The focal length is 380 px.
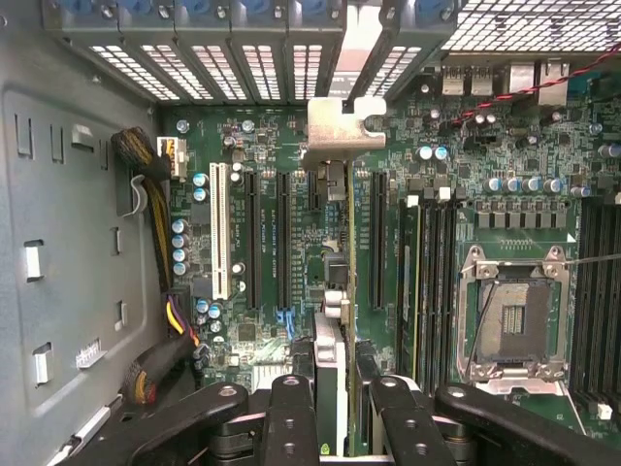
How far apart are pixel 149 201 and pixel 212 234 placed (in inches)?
1.63

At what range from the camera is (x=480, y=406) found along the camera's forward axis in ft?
0.311

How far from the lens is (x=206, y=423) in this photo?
3.61 inches

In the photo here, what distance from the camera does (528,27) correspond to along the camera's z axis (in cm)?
18.0

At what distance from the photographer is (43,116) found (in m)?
0.139

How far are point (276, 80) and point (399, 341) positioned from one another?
0.183m

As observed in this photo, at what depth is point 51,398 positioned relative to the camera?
143 millimetres

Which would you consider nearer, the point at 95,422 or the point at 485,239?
the point at 95,422

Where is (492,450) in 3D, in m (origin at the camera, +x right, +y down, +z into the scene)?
(0.045, 0.052, 0.093)

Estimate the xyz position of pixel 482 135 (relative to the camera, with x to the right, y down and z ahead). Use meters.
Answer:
(0.114, -0.068, 0.250)

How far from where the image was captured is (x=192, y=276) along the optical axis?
254 mm

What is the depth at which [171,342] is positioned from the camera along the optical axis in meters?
0.199

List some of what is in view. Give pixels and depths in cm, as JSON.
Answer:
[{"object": "green motherboard", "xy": [292, 175], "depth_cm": 24.9}]

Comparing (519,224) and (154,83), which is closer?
(154,83)

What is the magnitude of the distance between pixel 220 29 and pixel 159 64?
1.91 inches

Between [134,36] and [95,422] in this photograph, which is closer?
[134,36]

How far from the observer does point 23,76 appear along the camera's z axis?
0.129 metres

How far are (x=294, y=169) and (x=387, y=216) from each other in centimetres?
6.9
